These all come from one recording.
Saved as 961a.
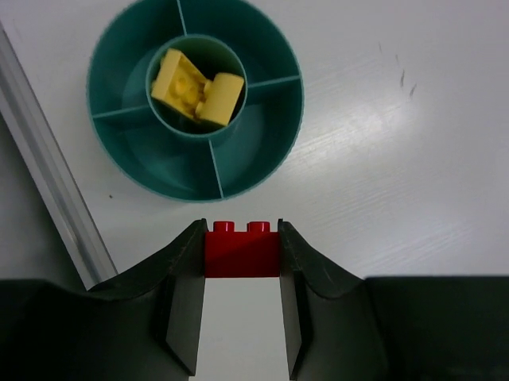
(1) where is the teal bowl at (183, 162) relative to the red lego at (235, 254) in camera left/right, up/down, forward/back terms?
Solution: left: 57 mm, up: 52 mm and forward: 149 mm
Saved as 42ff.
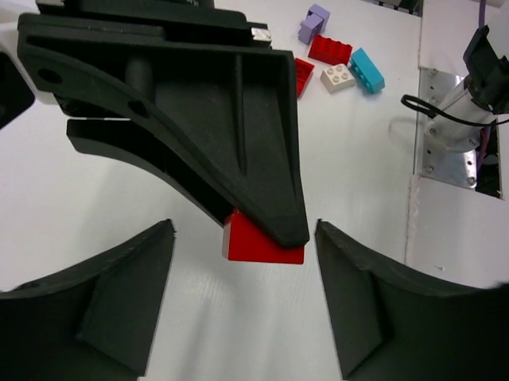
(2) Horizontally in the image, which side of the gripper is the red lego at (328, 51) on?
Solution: right
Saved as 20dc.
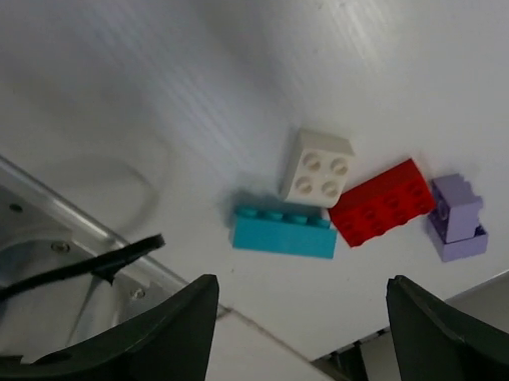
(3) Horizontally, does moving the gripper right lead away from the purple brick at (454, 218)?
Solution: no
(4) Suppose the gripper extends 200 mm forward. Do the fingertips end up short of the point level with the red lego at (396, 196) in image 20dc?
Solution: no
